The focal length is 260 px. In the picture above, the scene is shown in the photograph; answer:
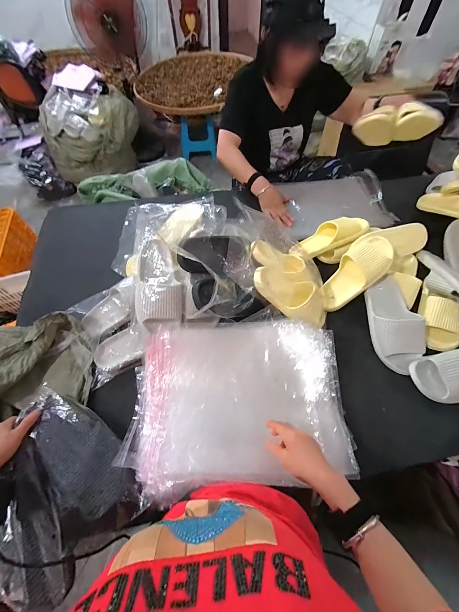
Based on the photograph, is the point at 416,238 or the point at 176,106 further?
the point at 176,106

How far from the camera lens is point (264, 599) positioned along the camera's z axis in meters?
0.178

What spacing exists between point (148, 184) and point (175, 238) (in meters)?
0.749

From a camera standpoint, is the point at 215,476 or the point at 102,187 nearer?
the point at 215,476

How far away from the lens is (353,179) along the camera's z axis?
41.81 inches

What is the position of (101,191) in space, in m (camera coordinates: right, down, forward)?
(-0.614, -0.550, 1.228)

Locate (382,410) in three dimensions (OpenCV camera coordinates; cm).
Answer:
(36.1, 24.7, 60.5)

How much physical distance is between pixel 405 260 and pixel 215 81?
2.368 meters

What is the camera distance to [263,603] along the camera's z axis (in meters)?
0.175

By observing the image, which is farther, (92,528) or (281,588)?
(92,528)

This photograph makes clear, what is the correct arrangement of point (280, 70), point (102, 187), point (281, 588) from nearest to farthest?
point (281, 588) → point (280, 70) → point (102, 187)

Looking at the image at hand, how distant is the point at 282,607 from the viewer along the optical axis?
0.173 metres

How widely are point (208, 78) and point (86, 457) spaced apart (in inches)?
112.15

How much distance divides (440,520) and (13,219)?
7.724 ft

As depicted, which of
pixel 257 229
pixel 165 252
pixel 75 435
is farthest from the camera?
pixel 257 229

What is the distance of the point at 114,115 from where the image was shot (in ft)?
5.768

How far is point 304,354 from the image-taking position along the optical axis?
57.8 centimetres

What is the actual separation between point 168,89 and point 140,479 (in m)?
2.752

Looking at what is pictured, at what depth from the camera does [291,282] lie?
66.7 centimetres

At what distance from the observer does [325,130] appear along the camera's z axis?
2.212m

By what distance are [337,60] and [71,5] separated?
5.826 ft

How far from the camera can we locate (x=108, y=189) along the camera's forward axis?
122.8 cm

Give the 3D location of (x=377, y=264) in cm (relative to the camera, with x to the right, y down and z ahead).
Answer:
(38.9, -10.9, 67.2)
